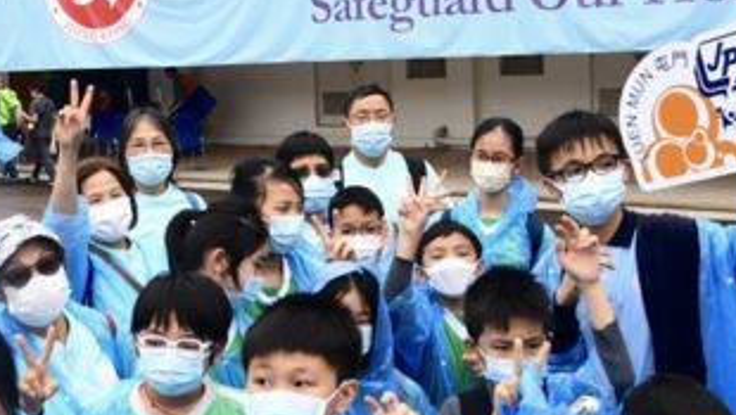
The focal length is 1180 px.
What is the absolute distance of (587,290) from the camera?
10.8ft

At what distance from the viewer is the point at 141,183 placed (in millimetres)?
4813

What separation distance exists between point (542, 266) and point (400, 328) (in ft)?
1.75

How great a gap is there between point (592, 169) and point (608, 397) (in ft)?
2.42

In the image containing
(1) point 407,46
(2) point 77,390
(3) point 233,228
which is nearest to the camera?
(2) point 77,390

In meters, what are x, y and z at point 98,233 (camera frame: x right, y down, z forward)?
(-0.99, 0.10, 4.25)

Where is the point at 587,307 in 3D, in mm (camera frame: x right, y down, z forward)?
(597, 271, 3341)

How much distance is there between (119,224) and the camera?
4.25 metres

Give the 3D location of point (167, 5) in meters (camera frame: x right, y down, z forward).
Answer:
(-2.62, -2.64, 15.13)

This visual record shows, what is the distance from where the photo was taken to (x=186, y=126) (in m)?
17.6

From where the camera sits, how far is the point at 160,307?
289 cm

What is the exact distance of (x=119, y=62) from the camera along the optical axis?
51.8ft

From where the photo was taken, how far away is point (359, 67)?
17.4 m

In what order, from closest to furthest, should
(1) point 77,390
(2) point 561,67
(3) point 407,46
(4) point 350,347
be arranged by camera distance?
(4) point 350,347 → (1) point 77,390 → (3) point 407,46 → (2) point 561,67

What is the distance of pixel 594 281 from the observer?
327cm

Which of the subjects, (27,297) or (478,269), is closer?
(27,297)

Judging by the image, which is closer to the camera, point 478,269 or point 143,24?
point 478,269

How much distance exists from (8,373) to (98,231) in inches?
73.3

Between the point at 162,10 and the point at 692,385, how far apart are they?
1322cm

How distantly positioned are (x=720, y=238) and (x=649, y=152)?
1.09 ft

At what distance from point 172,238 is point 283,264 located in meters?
0.42

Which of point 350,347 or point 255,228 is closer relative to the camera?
point 350,347

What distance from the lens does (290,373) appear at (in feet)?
8.02
